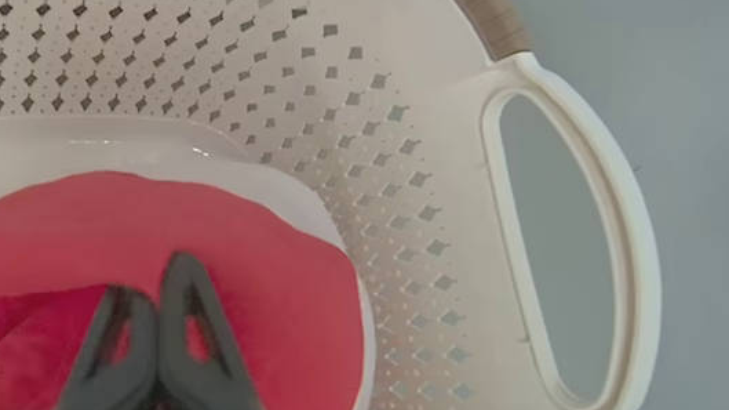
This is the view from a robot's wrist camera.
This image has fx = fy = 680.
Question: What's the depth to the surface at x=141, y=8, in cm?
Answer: Approximately 23.3 cm

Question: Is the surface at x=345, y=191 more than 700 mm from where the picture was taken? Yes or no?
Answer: No

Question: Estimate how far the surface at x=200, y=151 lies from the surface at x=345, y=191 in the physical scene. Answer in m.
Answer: Approximately 0.076 m

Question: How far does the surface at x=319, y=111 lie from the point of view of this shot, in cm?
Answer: Approximately 28.8 cm

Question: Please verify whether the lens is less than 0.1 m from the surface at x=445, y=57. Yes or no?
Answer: No

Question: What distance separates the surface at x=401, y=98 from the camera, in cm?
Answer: Approximately 26.8 cm

